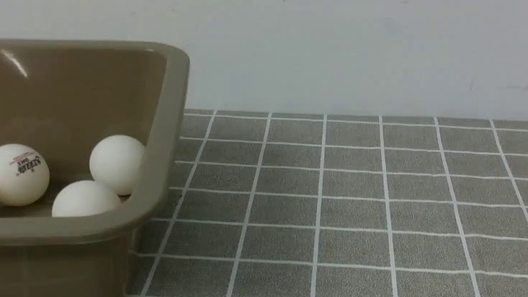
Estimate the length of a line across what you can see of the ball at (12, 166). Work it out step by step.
True size ~ 4.1 cm
Endpoints: (2, 146), (31, 203)
Apparent size = sqrt((31 - 2)**2 + (203 - 146)**2) = 64 px
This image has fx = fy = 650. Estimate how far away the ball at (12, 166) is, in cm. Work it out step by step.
Distance = focal length * true size / apparent size = 650 * 4.1 / 64 = 41.6 cm
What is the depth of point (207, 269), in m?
0.391
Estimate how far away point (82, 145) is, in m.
0.460
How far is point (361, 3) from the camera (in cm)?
52.4
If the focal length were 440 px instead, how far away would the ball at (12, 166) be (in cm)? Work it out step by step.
Distance = focal length * true size / apparent size = 440 * 4.1 / 64 = 28.2 cm
